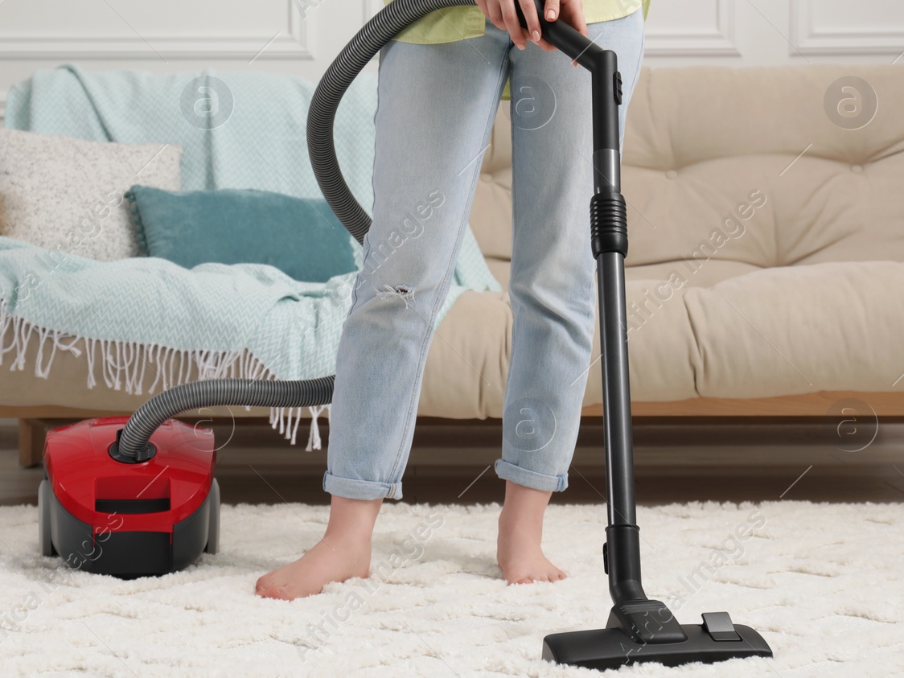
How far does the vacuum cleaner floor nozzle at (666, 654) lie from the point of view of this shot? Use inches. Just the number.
56.1
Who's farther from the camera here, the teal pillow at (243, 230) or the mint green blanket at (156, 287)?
teal pillow
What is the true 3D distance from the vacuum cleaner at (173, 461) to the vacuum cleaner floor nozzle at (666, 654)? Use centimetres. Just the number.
70.5
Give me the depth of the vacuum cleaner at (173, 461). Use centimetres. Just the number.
178.5
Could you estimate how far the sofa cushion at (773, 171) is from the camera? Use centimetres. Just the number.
280.2
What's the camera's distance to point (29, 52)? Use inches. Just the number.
123.6
